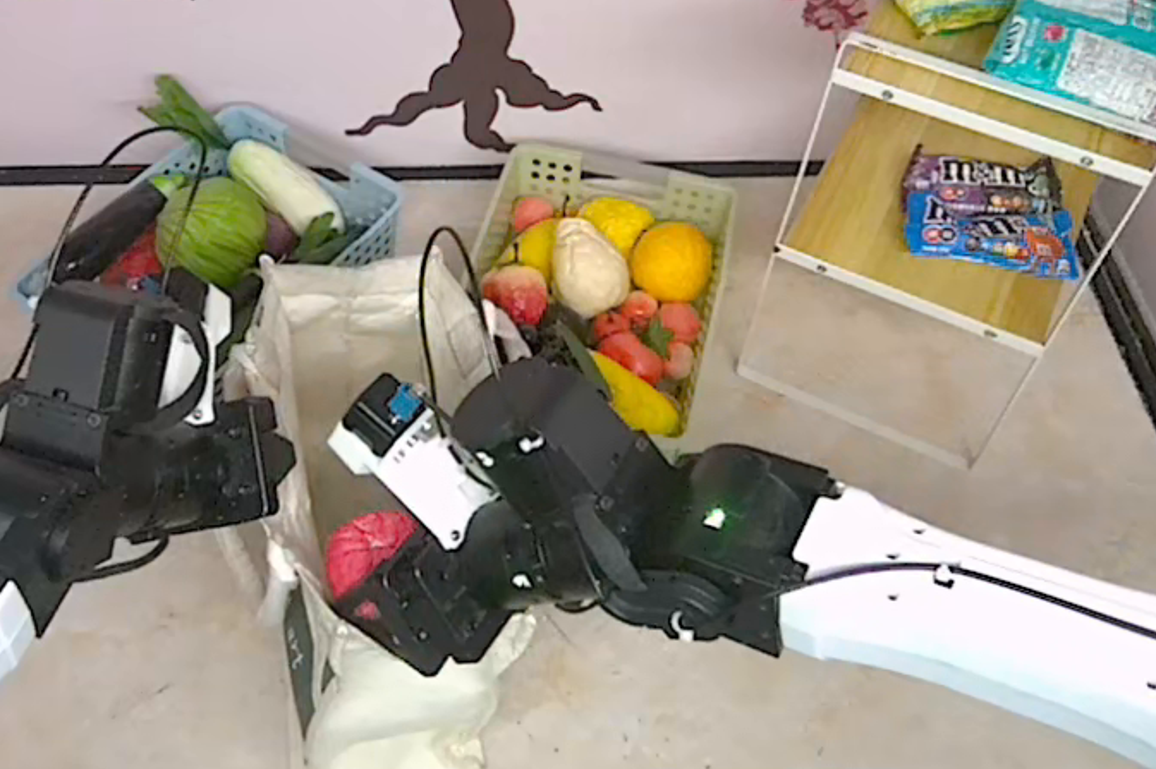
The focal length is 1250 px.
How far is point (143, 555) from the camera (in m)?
0.665
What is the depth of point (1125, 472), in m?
1.027
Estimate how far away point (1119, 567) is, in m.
0.968
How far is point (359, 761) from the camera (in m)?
0.857
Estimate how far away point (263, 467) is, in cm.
67.1
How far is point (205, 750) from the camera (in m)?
0.883
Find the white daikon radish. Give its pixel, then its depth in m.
(299, 196), 1.153 m
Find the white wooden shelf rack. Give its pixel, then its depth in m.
(1012, 84), 0.782 m
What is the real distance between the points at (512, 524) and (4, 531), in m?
0.246
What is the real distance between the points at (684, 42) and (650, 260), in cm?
22.8
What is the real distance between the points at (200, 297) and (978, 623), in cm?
43.6
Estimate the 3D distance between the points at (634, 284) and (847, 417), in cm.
21.1
